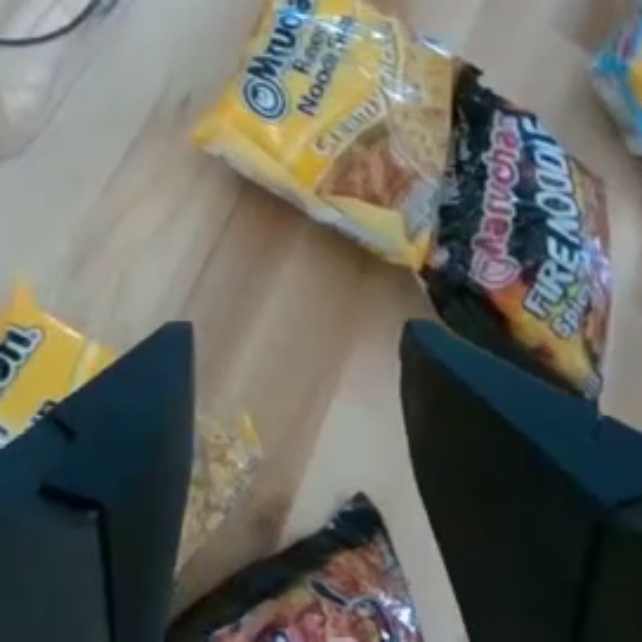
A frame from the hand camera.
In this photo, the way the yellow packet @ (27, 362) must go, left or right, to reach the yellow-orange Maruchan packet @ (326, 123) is right.
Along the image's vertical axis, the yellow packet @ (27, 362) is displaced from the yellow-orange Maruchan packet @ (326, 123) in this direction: down.
